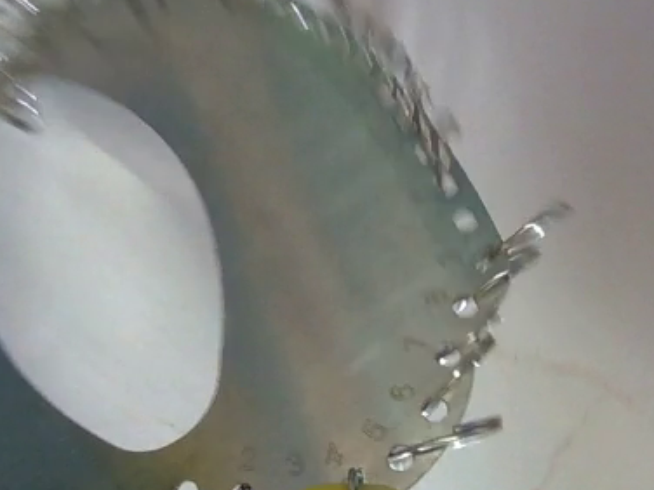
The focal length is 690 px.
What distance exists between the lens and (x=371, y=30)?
0.619 feet

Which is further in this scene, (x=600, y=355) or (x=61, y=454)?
(x=61, y=454)

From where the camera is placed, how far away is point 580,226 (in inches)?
6.94

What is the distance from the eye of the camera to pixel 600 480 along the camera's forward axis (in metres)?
0.172

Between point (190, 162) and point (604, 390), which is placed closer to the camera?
point (604, 390)

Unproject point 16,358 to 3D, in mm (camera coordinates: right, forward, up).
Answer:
(-93, 204, -34)

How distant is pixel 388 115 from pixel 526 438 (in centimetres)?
9.3

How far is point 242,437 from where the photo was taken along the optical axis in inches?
7.31

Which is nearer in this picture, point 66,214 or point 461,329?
point 461,329

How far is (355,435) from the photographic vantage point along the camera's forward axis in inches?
7.04

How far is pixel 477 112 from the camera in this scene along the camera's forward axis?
182mm

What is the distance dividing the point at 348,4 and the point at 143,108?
6.5cm

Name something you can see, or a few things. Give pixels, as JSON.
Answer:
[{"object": "keyring", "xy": [315, 311]}]

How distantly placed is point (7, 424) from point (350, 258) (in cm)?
11.5

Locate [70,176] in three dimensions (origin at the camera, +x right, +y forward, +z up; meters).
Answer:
(-0.075, 0.203, 0.020)

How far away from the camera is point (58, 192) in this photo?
0.203 metres

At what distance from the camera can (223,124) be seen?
0.626 feet

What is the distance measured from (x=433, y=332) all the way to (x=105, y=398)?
0.097 metres
